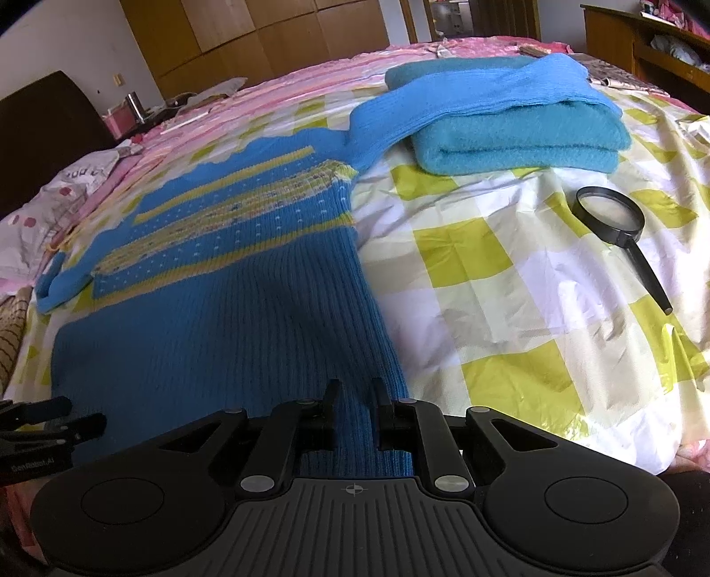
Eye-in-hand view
Q1. From this vantage point, how far off is the surface at (98,350)? (in centimetres)
A1. about 24.4 centimeters

Q2. From this vantage point, how far off is the surface at (210,47)? (in centimetres)
A2. about 158.0 centimeters

Q3. From this vantage point, how far off is the surface at (251,474)? (in centimetres)
A3. about 5.8 centimeters

